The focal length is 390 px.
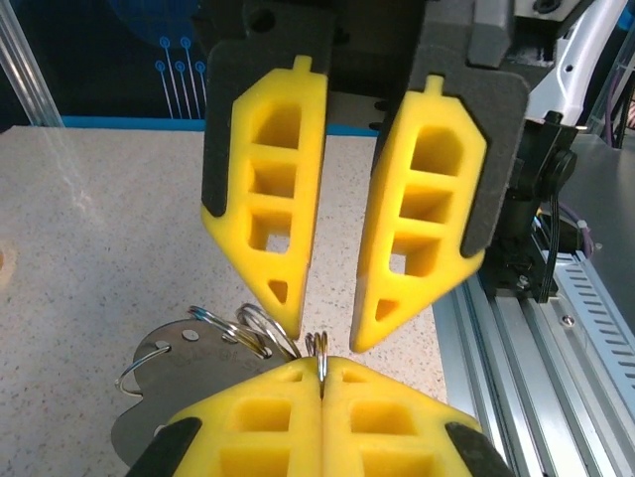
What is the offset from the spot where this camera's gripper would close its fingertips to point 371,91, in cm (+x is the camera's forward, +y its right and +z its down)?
(2.6, 1.5, -7.9)

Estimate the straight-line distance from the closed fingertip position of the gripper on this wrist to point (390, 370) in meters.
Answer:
0.24

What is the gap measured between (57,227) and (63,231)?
0.01m

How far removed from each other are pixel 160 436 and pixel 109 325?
0.34m

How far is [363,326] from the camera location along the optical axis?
91 millimetres

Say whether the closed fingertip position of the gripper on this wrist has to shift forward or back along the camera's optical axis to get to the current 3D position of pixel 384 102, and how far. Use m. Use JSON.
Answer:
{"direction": "forward", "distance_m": 0.030}

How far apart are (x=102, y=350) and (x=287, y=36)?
34.2 centimetres

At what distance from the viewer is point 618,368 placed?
31.7 cm

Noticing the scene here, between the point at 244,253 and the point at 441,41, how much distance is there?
62mm

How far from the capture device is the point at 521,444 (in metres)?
0.27

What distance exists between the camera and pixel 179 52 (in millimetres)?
662

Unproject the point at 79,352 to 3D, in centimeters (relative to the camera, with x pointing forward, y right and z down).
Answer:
(33.4, -20.8, 10.0)

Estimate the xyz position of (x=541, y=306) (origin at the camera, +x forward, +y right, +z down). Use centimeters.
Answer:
(36.6, 21.4, 6.6)

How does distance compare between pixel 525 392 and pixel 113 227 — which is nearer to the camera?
pixel 525 392

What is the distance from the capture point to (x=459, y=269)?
88 millimetres

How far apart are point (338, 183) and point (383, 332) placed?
1.508 ft

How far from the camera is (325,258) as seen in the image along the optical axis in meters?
0.42

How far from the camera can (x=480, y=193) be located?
8.4 centimetres

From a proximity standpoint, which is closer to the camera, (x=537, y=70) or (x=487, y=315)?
(x=537, y=70)

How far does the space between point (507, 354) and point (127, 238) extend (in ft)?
1.37

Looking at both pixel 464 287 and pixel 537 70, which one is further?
pixel 464 287

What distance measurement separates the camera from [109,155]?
24.10 inches

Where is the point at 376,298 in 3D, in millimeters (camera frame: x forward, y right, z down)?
(90, 14, 14)

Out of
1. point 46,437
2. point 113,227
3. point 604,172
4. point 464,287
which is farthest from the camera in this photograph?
point 604,172

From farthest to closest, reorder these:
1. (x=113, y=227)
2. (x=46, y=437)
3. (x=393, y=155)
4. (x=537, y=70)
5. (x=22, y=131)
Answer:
(x=22, y=131), (x=113, y=227), (x=46, y=437), (x=537, y=70), (x=393, y=155)

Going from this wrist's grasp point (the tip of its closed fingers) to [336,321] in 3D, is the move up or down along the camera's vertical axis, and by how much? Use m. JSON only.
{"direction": "down", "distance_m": 0.043}

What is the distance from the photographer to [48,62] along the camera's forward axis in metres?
0.70
